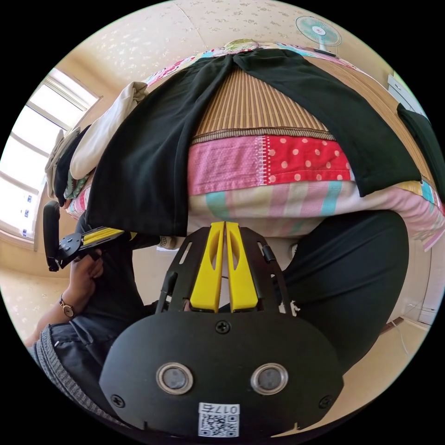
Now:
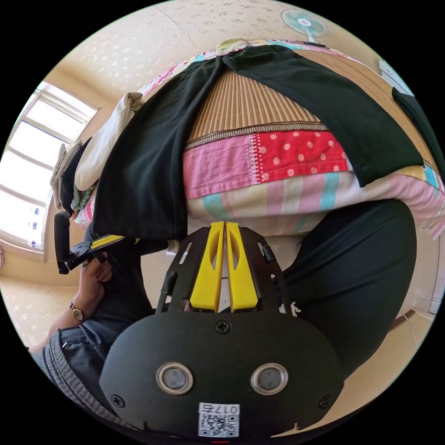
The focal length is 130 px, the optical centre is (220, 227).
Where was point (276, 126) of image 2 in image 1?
[286, 131]
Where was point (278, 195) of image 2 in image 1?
[282, 198]
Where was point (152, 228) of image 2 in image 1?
[150, 222]
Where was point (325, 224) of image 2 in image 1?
[322, 229]
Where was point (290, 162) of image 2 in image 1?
[297, 167]
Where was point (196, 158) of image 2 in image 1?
[203, 154]
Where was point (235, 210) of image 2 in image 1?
[237, 210]
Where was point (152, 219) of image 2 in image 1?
[150, 213]
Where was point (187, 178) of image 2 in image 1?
[191, 173]
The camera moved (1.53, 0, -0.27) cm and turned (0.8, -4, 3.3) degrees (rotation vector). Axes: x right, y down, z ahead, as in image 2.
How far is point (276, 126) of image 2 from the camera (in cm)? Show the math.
Same point in image 1: (286, 131)
Lens distortion: too large to triangulate
Estimated depth ≈ 12.3 cm
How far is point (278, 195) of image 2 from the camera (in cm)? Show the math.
Same point in image 1: (282, 198)
Lens distortion: too large to triangulate
Estimated depth ≈ 14.9 cm
